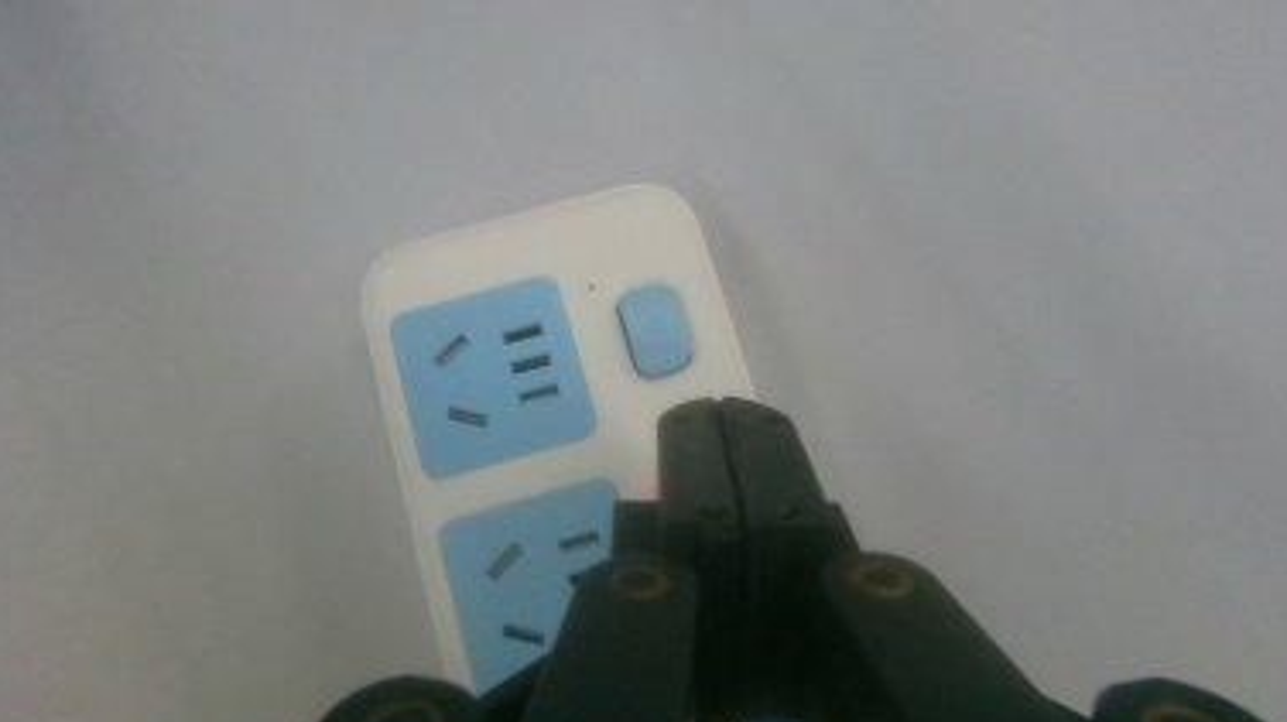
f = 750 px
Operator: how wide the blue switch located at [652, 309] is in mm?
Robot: 12 millimetres
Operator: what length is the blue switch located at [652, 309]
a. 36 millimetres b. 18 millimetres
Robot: b
